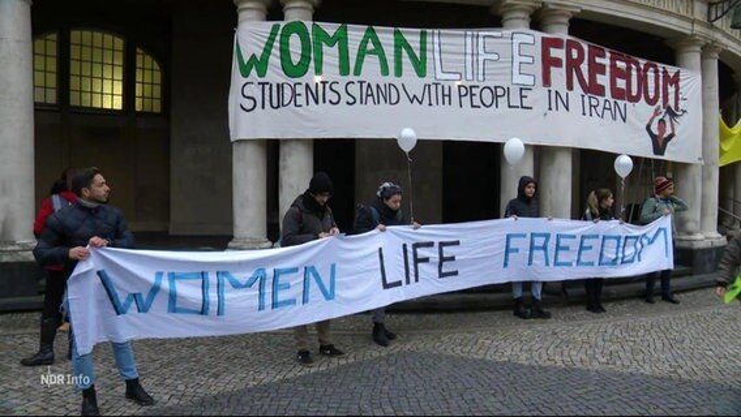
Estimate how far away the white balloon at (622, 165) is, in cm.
989.1
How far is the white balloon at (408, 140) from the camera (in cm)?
871.9
